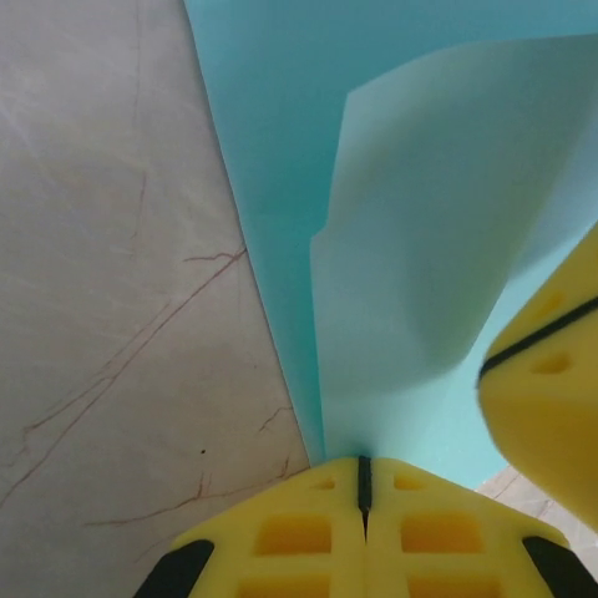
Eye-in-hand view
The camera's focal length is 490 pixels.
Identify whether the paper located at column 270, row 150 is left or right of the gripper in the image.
Left
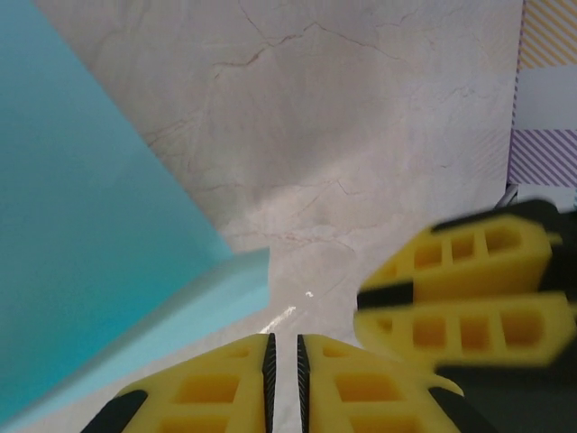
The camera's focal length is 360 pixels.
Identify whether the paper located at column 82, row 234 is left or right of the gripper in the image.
Left
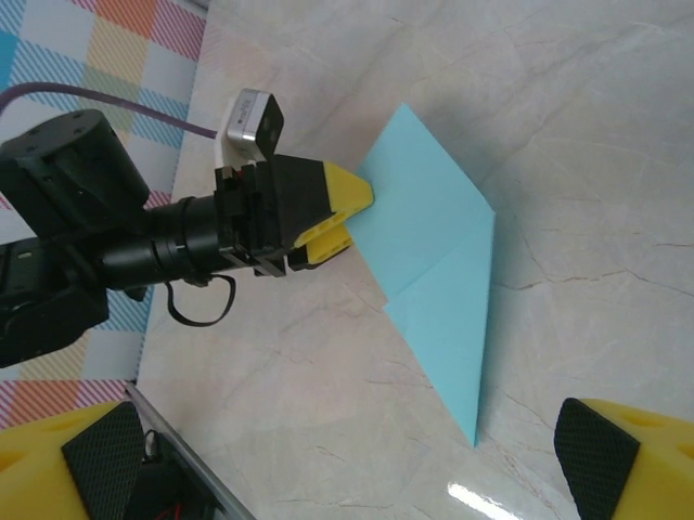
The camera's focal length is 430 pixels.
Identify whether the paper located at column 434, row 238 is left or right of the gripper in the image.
Right
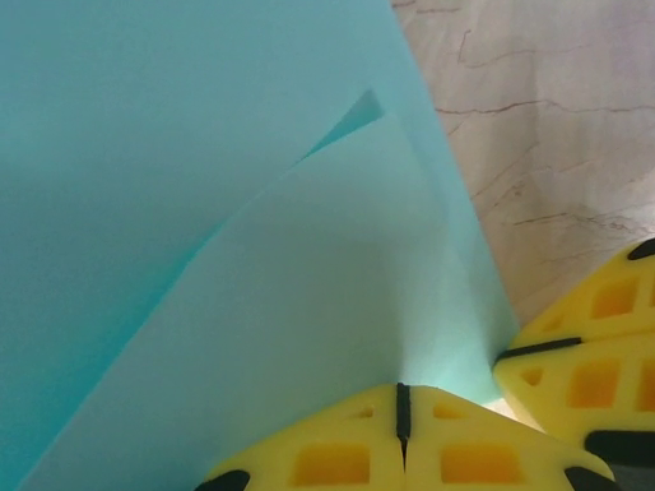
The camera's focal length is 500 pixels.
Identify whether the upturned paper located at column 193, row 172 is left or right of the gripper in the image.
Left
